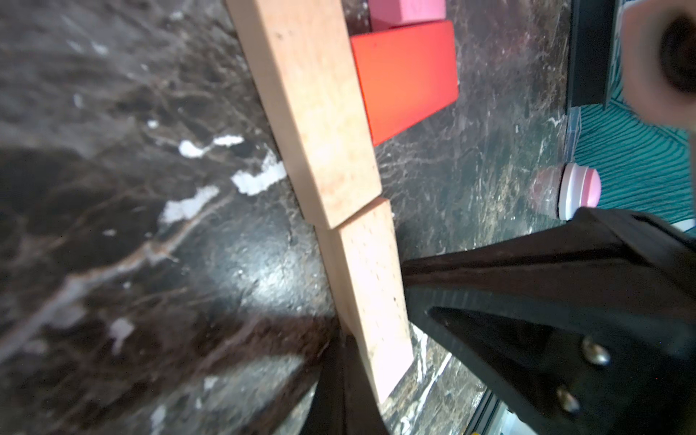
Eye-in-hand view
For the spot at (x=568, y=201) and the spot at (x=567, y=348), which is farther from the camera? spot at (x=568, y=201)
What depth does the camera see the spot at (x=185, y=322) at in cm? 6.2
Find the distance between the spot at (x=390, y=109) and the camera. In cm, please. 8.2
What's the camera depth reading for the spot at (x=563, y=277) in cm? 7.6
